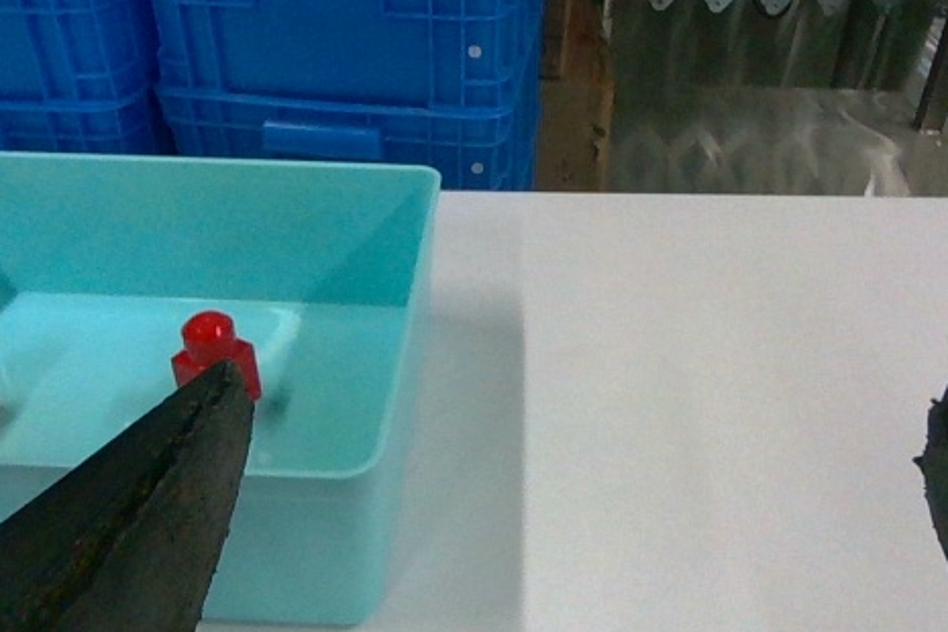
Is the blue box at pixel <327, 531> inside 20 inches of the manipulator's finger tips? Return a boolean. true
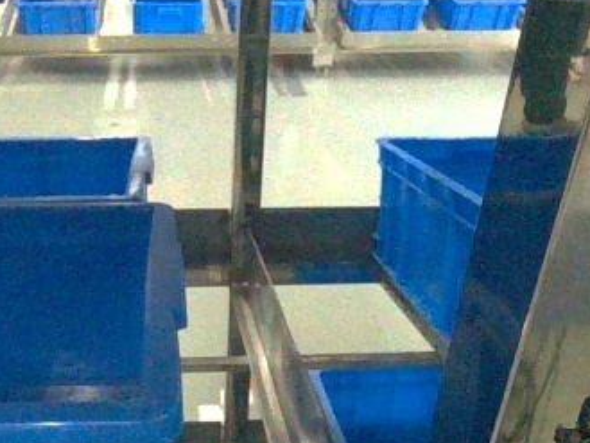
Is the post at pixel <571, 291> inside 3 inches of the manipulator's finger tips? Return a boolean. false
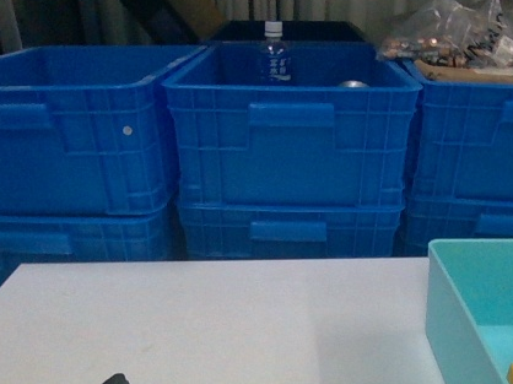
Is the box at pixel <458, 331> inside 6.8 inches of the manipulator's finger tips? Return a boolean. false
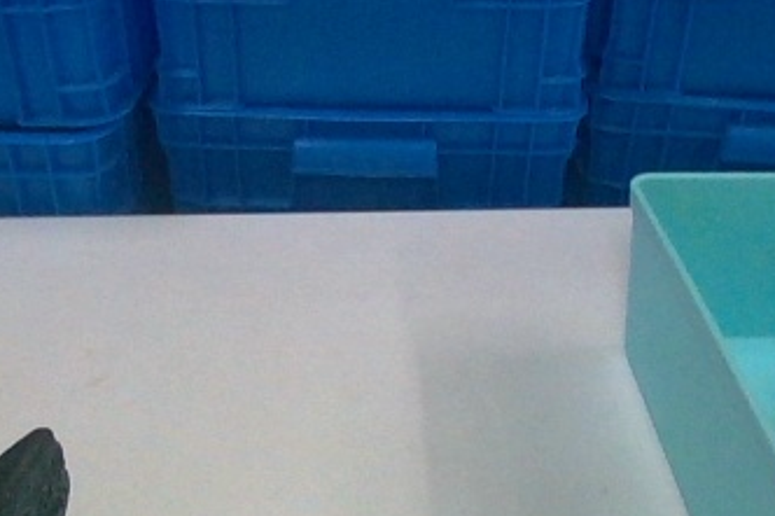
Is the box at pixel <710, 437> inside 6 inches of the manipulator's finger tips? Return a boolean. false
